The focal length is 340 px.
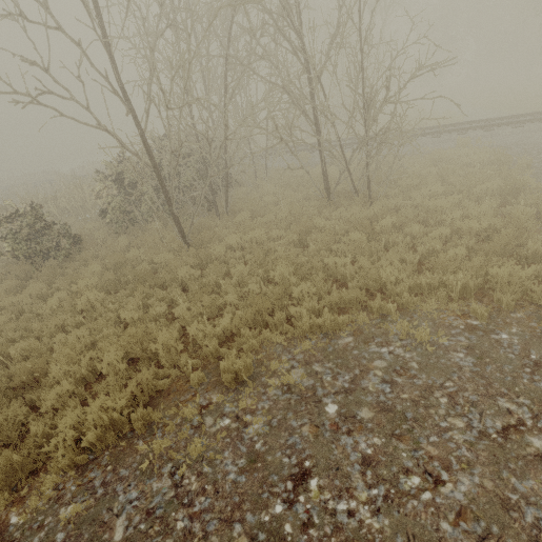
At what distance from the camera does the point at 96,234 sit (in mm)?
13053

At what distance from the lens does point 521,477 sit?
11.2ft

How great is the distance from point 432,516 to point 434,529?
0.40 feet

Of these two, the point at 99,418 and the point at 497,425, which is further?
the point at 99,418

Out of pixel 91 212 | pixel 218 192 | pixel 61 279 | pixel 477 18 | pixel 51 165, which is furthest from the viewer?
pixel 51 165

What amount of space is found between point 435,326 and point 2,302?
10.3 meters

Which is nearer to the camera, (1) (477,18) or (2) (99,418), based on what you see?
(2) (99,418)

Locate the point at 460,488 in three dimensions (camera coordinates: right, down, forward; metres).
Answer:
(1.98, 2.28, 3.44)

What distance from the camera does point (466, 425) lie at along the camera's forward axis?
4.03 metres

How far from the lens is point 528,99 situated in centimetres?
2244

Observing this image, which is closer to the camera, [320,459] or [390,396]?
[320,459]

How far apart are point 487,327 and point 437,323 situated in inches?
28.8

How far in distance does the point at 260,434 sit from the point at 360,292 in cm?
317

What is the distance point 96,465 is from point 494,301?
682cm

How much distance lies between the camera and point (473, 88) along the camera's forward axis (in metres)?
32.4

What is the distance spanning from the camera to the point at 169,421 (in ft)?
15.8

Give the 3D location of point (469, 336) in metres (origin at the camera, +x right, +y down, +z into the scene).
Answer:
(3.16, 1.04, 5.31)

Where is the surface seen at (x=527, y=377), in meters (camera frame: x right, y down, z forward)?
(3.43, 1.43, 4.45)

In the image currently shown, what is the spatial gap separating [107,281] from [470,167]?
12.6 meters

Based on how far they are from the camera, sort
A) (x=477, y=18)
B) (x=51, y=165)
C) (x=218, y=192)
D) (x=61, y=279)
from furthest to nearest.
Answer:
(x=51, y=165), (x=477, y=18), (x=218, y=192), (x=61, y=279)

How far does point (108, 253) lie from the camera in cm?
1137

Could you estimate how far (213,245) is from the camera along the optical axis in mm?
10174
